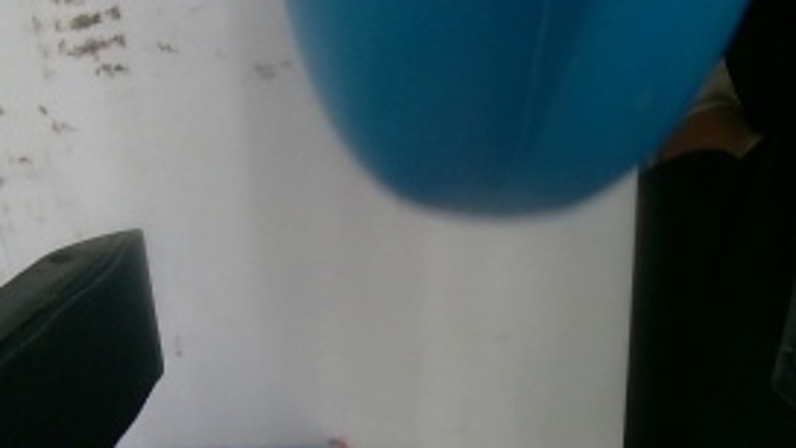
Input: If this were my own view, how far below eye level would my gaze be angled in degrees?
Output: 75
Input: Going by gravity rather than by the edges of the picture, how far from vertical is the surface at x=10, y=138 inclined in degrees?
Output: 90
